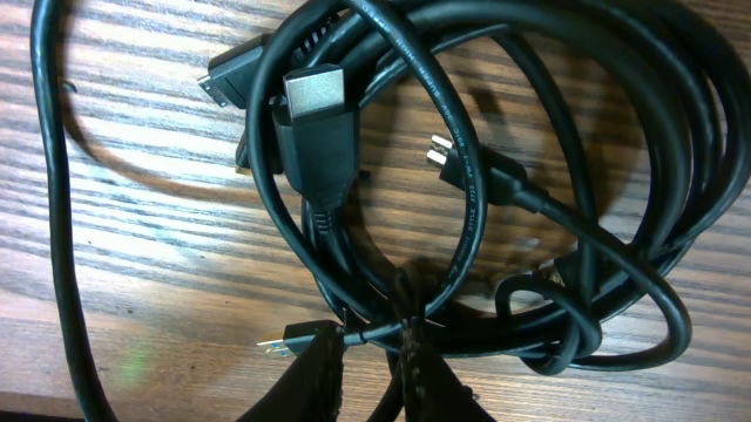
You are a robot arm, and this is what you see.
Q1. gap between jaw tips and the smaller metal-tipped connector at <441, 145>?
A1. 6.5 cm

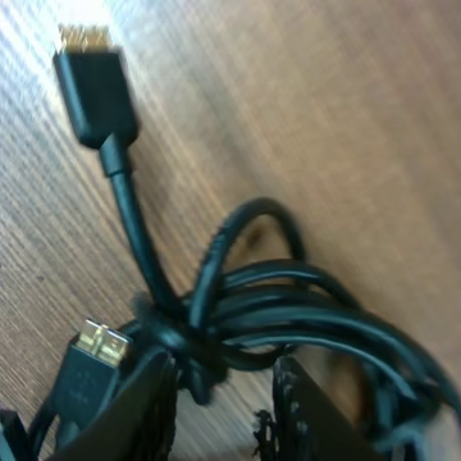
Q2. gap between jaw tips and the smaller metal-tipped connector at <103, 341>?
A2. 5.0 cm

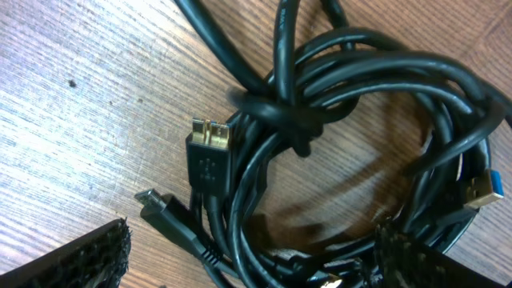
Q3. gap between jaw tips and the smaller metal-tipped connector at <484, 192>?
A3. 9.0 cm

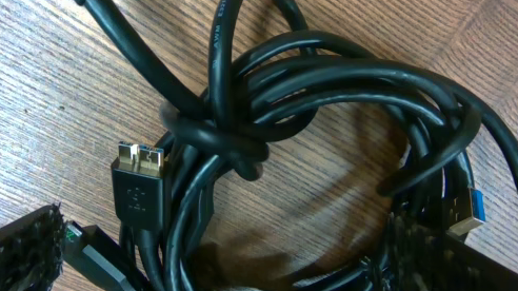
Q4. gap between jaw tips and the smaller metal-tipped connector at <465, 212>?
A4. 8.0 cm

